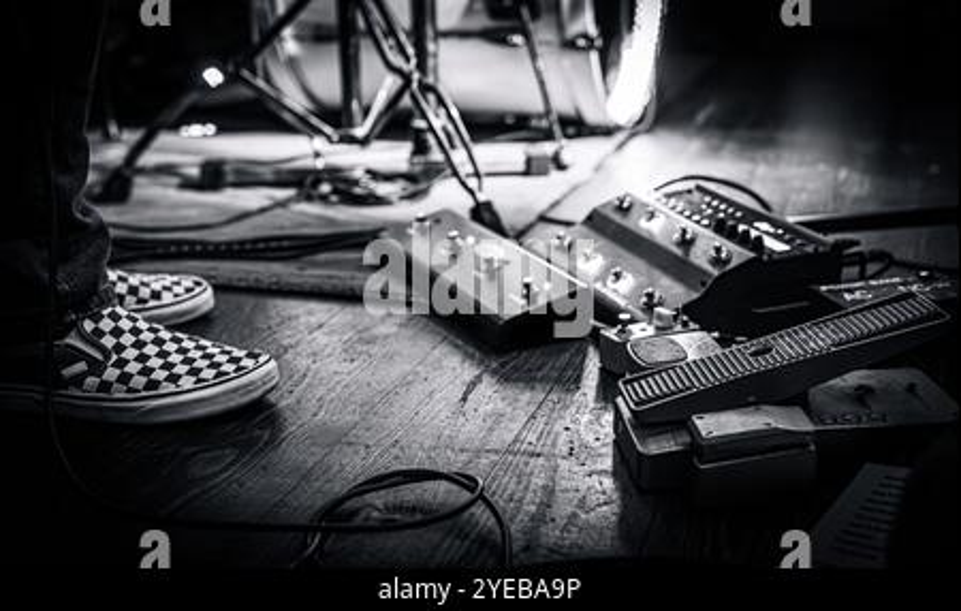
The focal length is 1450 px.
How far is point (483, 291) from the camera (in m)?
2.357
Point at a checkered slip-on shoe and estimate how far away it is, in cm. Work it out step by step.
Position in the image: (161, 295)
Edges: (112, 285), (212, 304)
Span in pixels = √((212 - 112)² + (304 - 285)²) = 102 px
True span ≈ 17.0 cm
Distance = focal length × true span / span in pixels = 1450 × 17.0 / 102 = 241.7 cm
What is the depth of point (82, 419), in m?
2.065
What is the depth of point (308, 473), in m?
1.938
